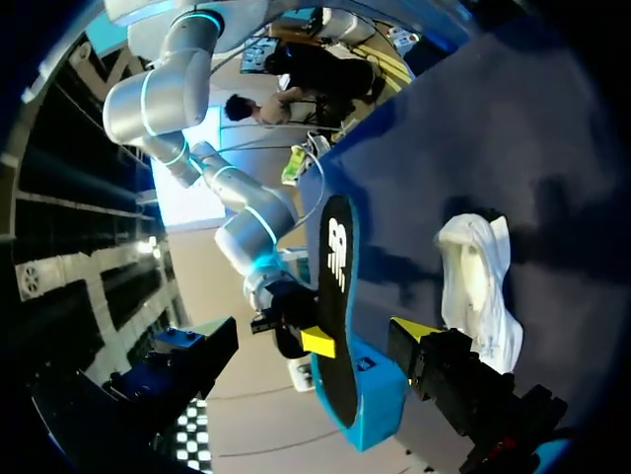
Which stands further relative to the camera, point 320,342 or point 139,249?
point 139,249

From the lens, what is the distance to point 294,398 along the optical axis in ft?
6.245

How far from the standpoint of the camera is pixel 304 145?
1693 millimetres

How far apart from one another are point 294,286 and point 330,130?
2008 mm

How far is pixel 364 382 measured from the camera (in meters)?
0.405

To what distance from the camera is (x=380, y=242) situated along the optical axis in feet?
1.635

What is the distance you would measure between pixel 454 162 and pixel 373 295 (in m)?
0.399

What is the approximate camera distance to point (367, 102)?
4.768 ft

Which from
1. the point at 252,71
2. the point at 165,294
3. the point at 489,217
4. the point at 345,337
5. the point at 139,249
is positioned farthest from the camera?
the point at 165,294

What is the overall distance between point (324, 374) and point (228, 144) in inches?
81.80

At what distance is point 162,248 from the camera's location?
5712 mm

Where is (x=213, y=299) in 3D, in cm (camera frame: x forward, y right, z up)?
(220.6, -118.6, -68.3)

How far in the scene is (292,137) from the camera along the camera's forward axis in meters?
1.976

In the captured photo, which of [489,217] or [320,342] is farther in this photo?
[489,217]

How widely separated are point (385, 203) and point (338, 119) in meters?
1.841

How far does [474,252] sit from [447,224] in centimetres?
6.6

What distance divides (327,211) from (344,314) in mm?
91

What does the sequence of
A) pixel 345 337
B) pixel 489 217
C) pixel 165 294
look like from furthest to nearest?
1. pixel 165 294
2. pixel 489 217
3. pixel 345 337

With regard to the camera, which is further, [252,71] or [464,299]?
[252,71]

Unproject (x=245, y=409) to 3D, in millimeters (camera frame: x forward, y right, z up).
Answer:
(1679, -753, -1860)

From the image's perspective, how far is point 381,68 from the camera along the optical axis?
118.1cm

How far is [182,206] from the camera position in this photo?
1.622 meters

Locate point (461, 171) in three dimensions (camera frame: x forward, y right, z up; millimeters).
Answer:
(261, 239, 114)
